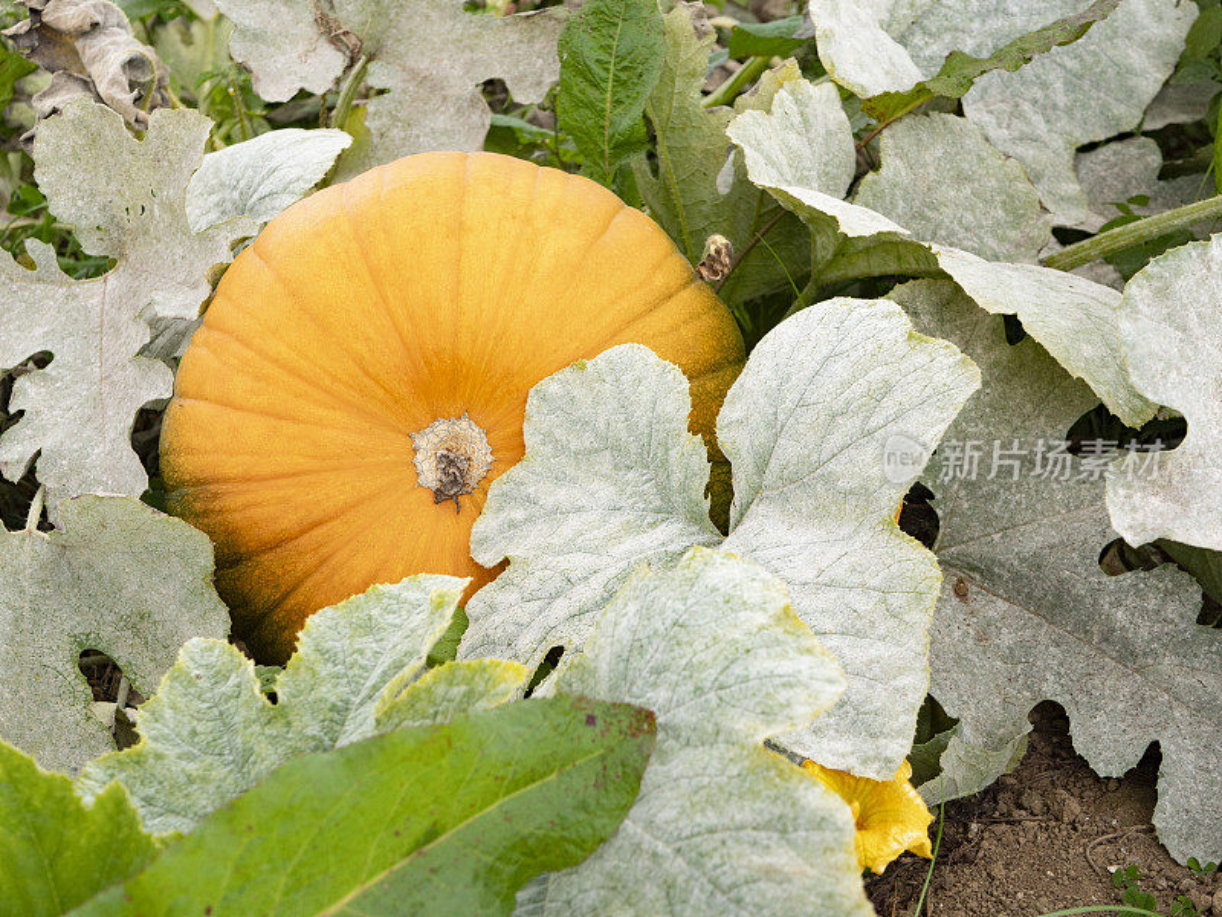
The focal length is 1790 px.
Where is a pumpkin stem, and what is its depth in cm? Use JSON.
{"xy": [451, 457], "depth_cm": 96.9}
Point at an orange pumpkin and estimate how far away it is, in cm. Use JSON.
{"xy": [405, 369], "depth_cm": 97.3}
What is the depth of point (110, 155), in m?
1.023
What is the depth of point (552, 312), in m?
0.969
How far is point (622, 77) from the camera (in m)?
1.077
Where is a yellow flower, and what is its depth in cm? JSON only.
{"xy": [880, 813], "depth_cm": 86.5}
